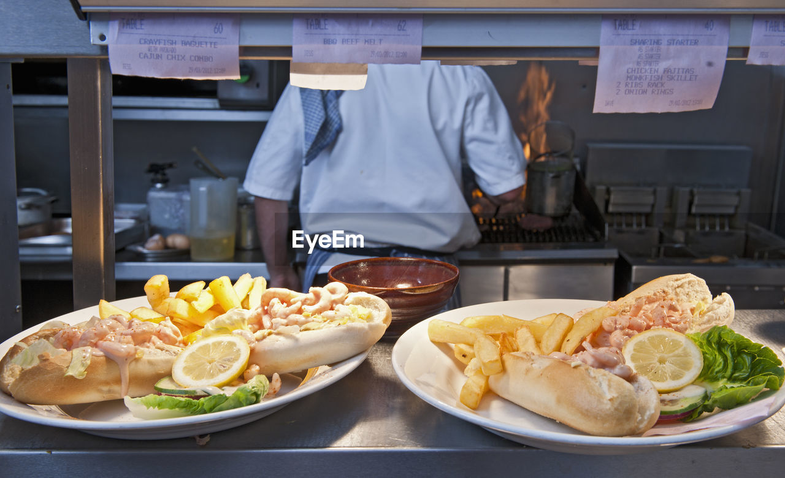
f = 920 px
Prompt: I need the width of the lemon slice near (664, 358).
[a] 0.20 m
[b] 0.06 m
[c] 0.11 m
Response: [b]

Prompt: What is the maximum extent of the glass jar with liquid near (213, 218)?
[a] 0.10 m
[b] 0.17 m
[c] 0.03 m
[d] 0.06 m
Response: [b]

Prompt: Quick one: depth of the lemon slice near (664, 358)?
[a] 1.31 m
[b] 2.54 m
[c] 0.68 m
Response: [c]

